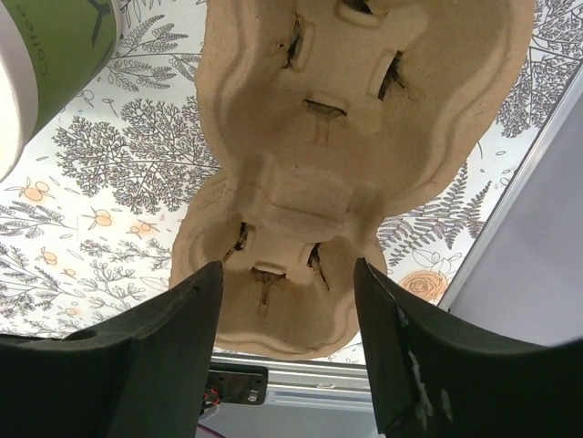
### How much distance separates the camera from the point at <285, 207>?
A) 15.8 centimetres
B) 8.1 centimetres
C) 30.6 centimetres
A

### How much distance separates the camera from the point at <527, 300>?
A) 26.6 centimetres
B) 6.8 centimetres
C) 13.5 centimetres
A

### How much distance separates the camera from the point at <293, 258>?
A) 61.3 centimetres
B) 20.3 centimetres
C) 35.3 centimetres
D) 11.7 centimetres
B

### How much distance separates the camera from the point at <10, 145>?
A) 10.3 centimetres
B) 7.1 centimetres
A

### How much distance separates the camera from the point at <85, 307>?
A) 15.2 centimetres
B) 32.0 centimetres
B

